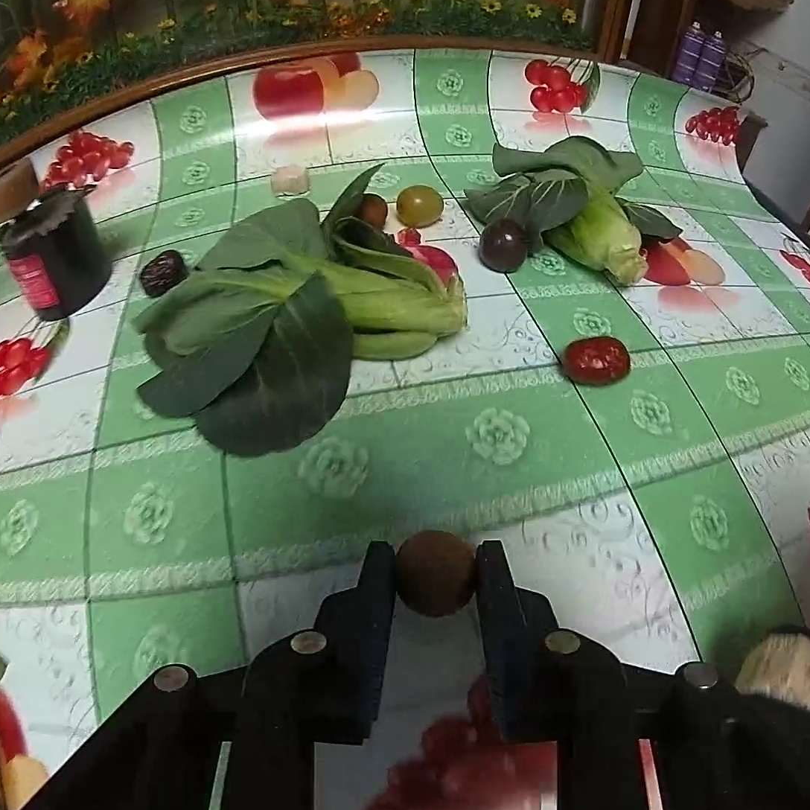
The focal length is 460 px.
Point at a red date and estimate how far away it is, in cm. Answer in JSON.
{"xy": [590, 359], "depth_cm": 16.7}
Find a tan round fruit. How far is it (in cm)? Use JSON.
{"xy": [437, 564], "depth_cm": 11.0}
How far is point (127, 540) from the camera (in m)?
0.129
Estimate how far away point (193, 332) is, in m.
0.157
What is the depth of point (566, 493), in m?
0.152
